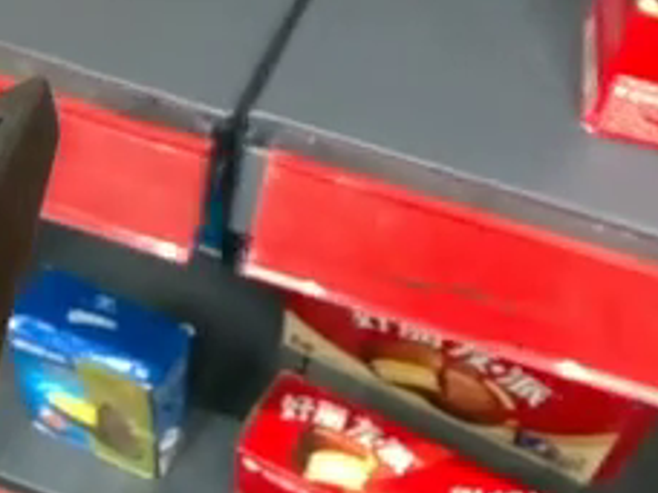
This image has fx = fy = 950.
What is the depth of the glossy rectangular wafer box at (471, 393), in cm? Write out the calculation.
Actual size ≈ 24.9 cm
Opposite edges: (283, 328), (629, 449)
Size in pixels = √((629 − 283)² + (449 − 328)²) = 367 px
Distance = focal length × actual size / size in pixels = 950 × 24.9 / 367 = 64.5 cm
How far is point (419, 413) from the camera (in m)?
0.67
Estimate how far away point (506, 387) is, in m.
0.61
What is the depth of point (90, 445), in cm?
62.5
